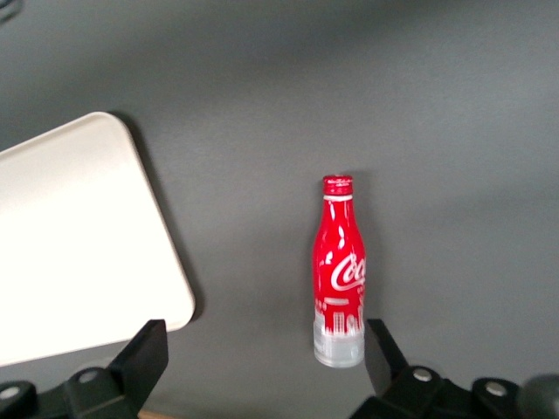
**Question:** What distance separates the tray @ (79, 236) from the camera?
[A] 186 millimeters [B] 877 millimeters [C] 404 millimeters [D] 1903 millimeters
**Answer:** [C] 404 millimeters

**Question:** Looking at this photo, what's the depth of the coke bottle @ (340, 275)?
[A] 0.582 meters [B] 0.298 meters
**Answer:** [B] 0.298 meters

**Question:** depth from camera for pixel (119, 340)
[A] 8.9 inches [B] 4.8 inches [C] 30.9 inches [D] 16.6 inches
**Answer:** [D] 16.6 inches

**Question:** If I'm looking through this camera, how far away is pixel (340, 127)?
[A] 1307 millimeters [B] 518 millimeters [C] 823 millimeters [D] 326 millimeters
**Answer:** [D] 326 millimeters

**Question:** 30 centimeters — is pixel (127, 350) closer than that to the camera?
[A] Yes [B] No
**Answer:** [A] Yes

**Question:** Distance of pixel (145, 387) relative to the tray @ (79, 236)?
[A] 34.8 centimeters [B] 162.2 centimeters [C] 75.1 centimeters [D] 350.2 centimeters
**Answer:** [A] 34.8 centimeters

